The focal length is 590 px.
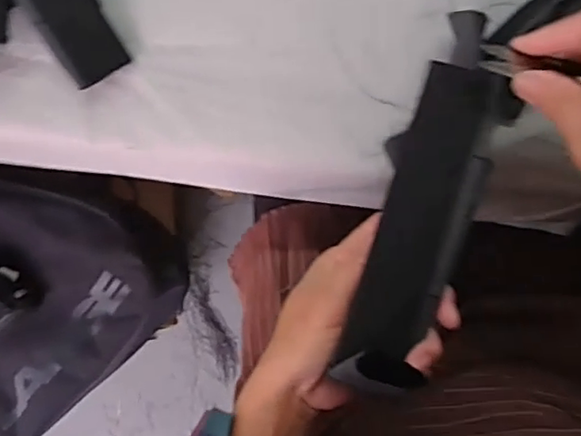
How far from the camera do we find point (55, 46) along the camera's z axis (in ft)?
1.355

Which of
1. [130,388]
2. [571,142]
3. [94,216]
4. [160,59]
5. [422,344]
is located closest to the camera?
[571,142]

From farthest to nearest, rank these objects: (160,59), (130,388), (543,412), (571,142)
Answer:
1. (130,388)
2. (160,59)
3. (543,412)
4. (571,142)

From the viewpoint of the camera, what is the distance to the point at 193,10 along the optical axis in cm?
42.6

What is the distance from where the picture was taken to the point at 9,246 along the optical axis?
80.9 cm

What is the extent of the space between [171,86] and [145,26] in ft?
0.147

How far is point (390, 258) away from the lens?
1.065 ft

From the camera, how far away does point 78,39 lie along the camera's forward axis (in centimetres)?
41.8

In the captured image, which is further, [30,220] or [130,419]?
[130,419]

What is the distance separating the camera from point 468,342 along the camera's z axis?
0.438 metres

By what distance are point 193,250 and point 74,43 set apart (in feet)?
2.473

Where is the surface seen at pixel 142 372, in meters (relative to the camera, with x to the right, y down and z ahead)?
(-0.292, 0.307, 1.165)

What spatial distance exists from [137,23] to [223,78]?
0.072 m

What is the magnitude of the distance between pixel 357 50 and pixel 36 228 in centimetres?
56.5

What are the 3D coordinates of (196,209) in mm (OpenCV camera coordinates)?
(-179, -15, 1132)

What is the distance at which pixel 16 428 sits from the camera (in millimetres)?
830

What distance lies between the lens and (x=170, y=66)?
16.83 inches

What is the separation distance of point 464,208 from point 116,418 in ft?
3.439

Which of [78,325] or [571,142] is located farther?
[78,325]

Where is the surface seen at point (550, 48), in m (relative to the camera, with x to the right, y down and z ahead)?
(0.130, -0.084, 0.296)

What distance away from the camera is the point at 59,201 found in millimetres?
778

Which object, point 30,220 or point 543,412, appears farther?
point 30,220

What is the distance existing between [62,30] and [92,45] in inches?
0.86
